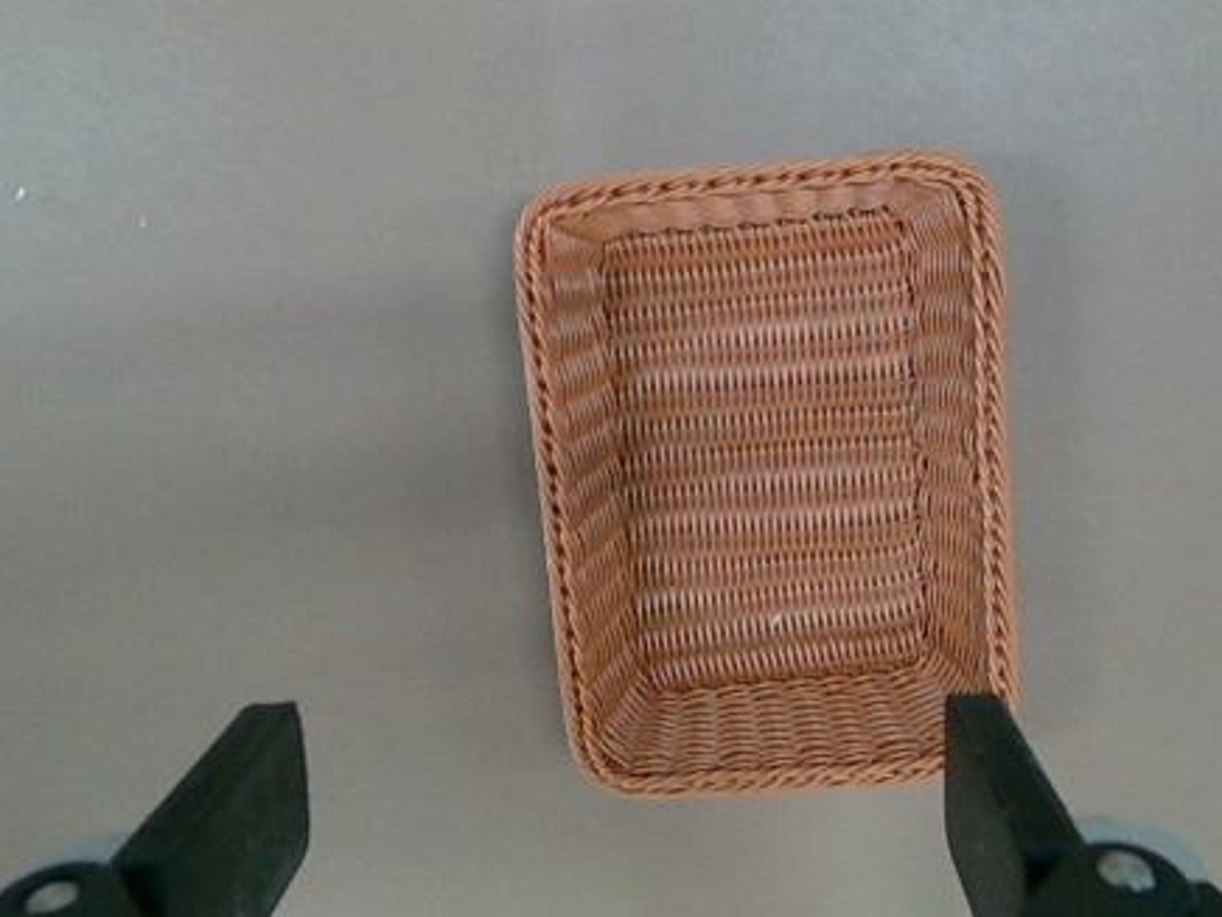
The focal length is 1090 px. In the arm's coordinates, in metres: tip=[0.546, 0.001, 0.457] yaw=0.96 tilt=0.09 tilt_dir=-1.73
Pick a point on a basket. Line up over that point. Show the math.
Basket: at (763, 346)
Spot straight below the gripper: (733, 305)
Offset right in the image ≈ 0.017 m
Offset up in the image ≈ -0.024 m
Image right, in the arm's axes = (cos(yaw), sin(yaw)) = (cos(0.96), sin(0.96)) = (0.574, 0.819)
Image up, in the arm's axes = (-sin(yaw), cos(yaw)) = (-0.819, 0.574)
Move = offset right × image right + offset up × image up = 0.017 × (0.574, 0.819) + (-0.024) × (-0.819, 0.574) = (0.029, 0.000) m
Goal = tip + move = (0.546, 0.001) + (0.029, 0.000) = (0.575, 0.001) m
Distance to move = √(0.029² + 0.000²) = 0.029 m
Lined up to begin with (within 0.02 m)? 0.029 ≥ 0.02, so no
